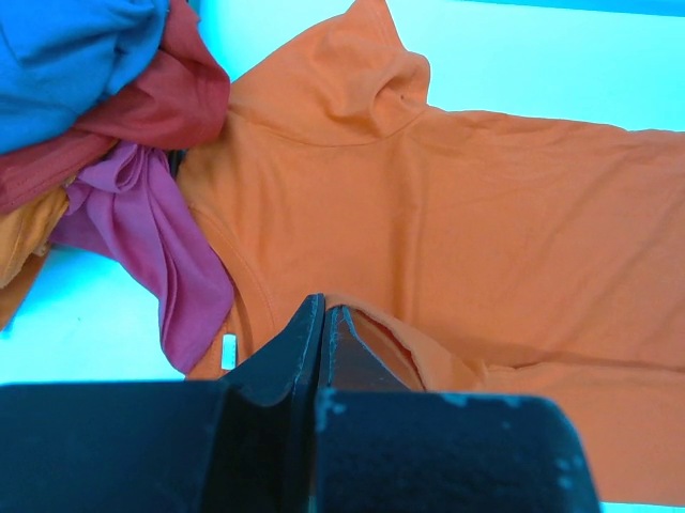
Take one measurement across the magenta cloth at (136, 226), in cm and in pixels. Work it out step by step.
Physical span ≈ 13.4 cm
Edges: (82, 170), (225, 317)
Span in pixels = √((225 - 82)² + (317 - 170)²) = 205 px
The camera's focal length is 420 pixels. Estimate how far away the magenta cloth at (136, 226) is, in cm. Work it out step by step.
Depth = focal length · physical span / span in pixels = 420 · 13.4 / 205 = 27.5 cm
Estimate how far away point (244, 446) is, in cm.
4.5
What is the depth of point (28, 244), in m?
0.253
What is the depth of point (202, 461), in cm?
3.3
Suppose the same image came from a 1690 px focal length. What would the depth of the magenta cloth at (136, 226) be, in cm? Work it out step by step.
Depth = focal length · physical span / span in pixels = 1690 · 13.4 / 205 = 110.5 cm
